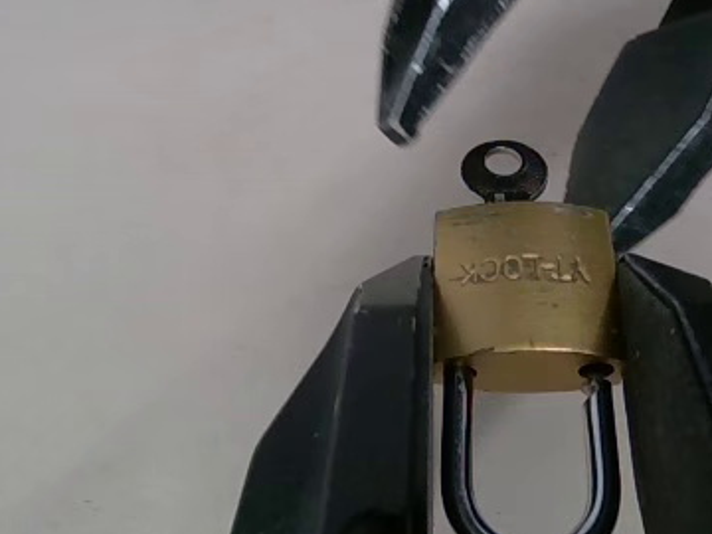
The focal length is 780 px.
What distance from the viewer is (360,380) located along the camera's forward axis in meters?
0.074

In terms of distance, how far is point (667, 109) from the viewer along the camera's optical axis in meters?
0.104

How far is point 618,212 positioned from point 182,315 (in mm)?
144

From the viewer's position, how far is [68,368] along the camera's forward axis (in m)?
0.207

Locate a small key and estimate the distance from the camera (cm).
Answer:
(501, 173), 11.5 cm

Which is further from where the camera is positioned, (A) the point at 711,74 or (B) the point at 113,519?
(B) the point at 113,519

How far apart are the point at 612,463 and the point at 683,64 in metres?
0.062

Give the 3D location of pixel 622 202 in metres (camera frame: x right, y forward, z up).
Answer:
(0.033, 0.095, 0.008)

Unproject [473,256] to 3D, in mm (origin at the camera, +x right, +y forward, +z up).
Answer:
(15, 97, 1)

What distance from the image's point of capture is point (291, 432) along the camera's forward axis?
0.237 feet

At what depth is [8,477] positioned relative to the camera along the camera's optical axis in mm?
191

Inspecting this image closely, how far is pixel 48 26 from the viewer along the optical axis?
0.290 m

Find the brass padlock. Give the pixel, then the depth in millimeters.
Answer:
(523, 299), 92 millimeters

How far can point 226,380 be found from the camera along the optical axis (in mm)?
202

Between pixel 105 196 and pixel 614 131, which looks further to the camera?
pixel 105 196

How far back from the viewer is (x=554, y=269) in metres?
0.094

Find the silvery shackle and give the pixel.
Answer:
(531,479)

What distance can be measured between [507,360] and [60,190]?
188 mm

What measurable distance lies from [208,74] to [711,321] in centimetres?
22.5

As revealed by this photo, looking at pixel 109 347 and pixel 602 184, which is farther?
pixel 109 347
